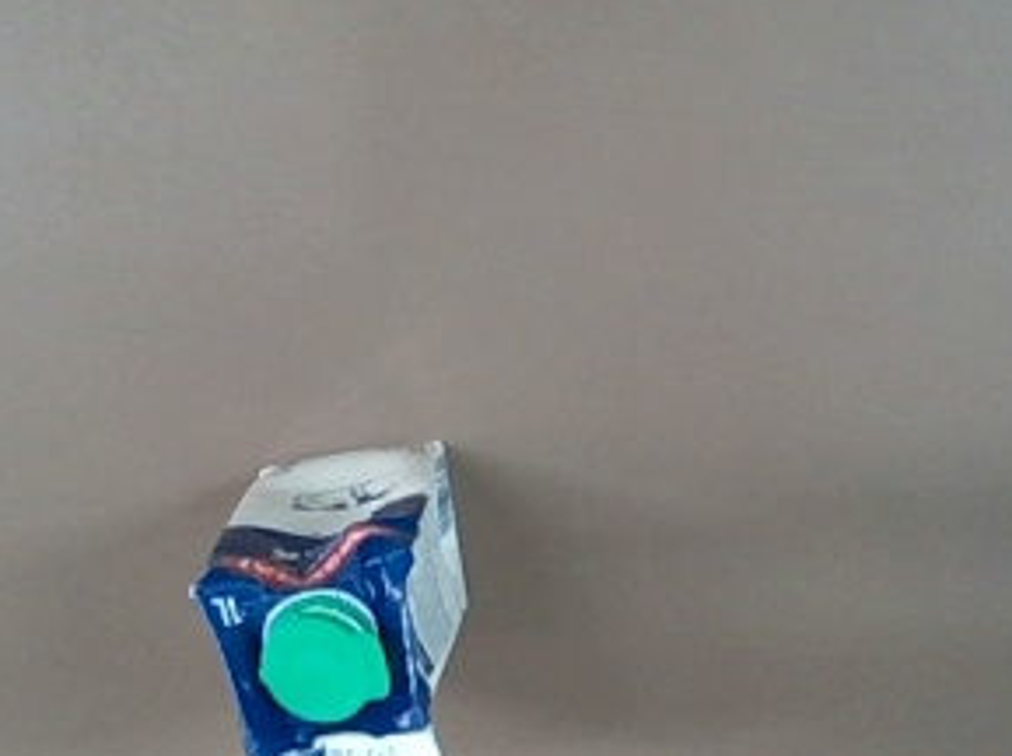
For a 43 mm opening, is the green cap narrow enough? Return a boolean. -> true
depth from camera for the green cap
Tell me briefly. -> About 353 mm.
